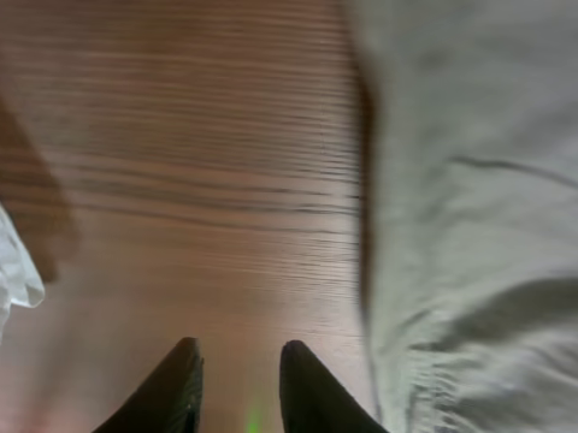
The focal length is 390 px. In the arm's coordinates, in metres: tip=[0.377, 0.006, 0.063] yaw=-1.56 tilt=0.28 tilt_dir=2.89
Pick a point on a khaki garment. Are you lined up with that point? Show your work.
Khaki garment: at (484, 181)
Spot straight below the gripper: (255, 186)
Offset right in the image ≈ 0.077 m
Offset up in the image ≈ 0.013 m
Image right, in the arm's axes = (cos(yaw), sin(yaw)) = (cos(-1.56), sin(-1.56)) = (0.011, -1.000)
Image up, in the arm's axes = (-sin(yaw), cos(yaw)) = (1.000, 0.011)
Move = offset right · image right + offset up · image up = 0.077 · (0.011, -1.000) + 0.013 · (1.000, 0.011) = (0.014, -0.077) m
Target = tip + move = (0.377, 0.006) + (0.014, -0.077) = (0.391, -0.071) m
Distance to move = √(0.014² + (-0.077)²) = 0.078 m
Lined up (within 0.02 m)? 0.078 ≥ 0.02, so no
